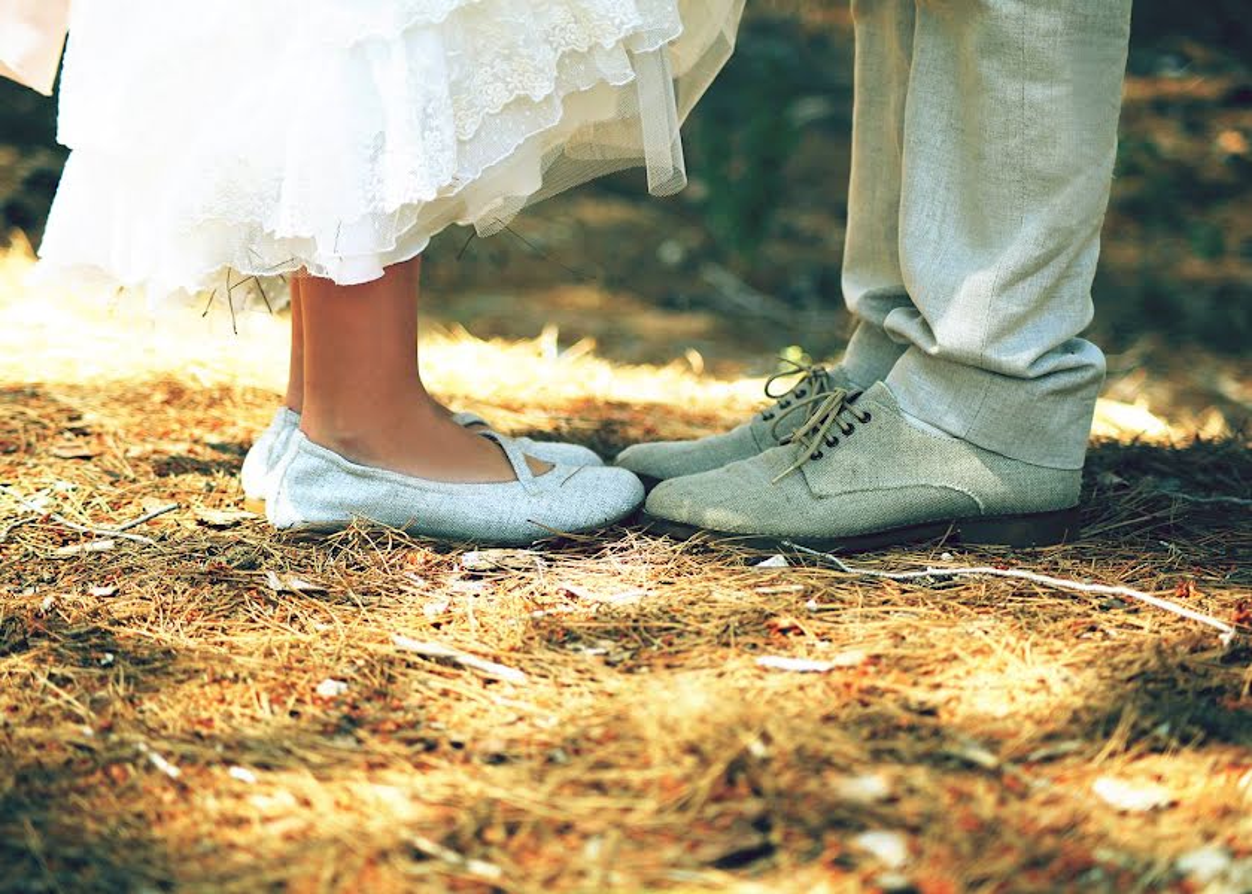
In reality, the man's shoe at (871,487) is 0.11 m wide.
A grasp on the bride's ballet flat at (447,504) requires a jaw opening of about 0.08 m.
A ruler laid along the bride's ballet flat at (447,504) would read about 0.25 m.
